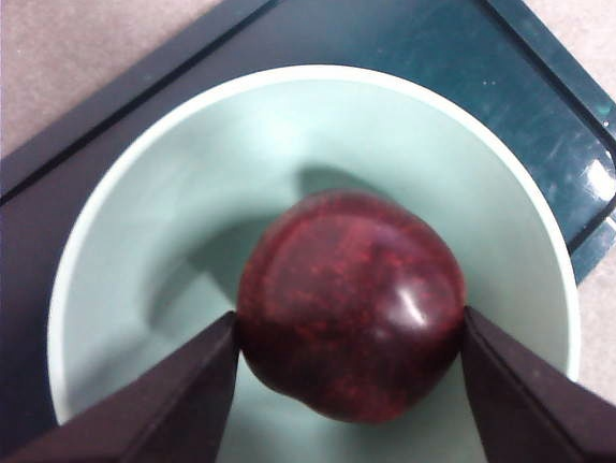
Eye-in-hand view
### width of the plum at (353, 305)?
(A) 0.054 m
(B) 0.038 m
A

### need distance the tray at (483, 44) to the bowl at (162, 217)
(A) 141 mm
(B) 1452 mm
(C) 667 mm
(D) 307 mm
A

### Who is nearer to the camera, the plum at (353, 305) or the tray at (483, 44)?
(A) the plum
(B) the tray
A

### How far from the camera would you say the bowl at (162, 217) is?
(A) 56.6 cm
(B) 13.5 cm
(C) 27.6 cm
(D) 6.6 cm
B

